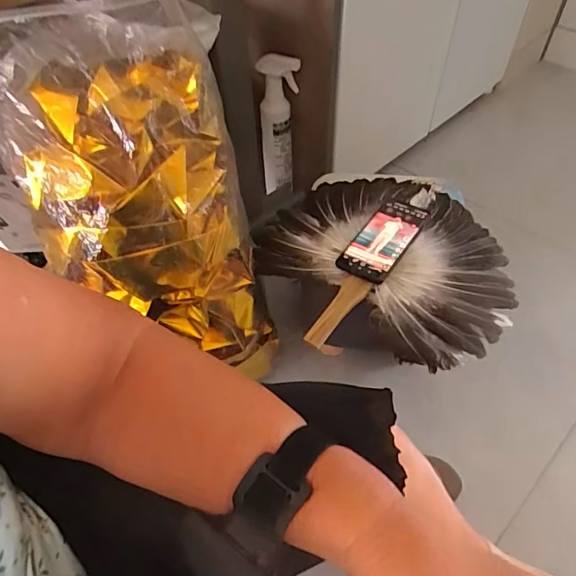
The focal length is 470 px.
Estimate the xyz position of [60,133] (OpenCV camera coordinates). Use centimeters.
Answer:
(-26.2, -17.4, 55.7)

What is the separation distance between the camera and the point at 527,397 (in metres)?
0.77

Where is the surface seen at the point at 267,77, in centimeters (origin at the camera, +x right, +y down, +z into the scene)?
(-3.7, -37.1, 88.3)

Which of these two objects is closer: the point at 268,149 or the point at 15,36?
the point at 15,36

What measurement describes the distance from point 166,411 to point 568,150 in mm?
1379

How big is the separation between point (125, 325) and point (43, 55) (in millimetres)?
369

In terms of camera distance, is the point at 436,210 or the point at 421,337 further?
the point at 436,210

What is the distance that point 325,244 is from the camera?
0.70 metres

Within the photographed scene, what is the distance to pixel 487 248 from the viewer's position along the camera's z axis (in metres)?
0.70

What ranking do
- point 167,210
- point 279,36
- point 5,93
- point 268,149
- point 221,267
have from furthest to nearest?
point 268,149
point 279,36
point 221,267
point 167,210
point 5,93

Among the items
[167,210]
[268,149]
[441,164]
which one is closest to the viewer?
[167,210]

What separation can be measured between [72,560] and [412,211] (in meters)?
0.61

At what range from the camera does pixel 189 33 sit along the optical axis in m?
0.59

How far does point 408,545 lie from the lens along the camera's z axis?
222 mm

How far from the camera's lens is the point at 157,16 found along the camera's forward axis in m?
0.54

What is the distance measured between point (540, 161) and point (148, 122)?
44.18 inches

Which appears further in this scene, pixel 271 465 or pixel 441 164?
pixel 441 164

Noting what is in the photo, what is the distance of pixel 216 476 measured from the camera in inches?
10.33

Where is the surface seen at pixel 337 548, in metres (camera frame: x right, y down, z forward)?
(0.026, 0.139, 0.242)

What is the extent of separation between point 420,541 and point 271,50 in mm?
832

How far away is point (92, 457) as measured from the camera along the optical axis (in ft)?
0.97

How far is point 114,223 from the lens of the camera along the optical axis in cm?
56.0

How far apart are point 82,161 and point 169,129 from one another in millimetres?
106
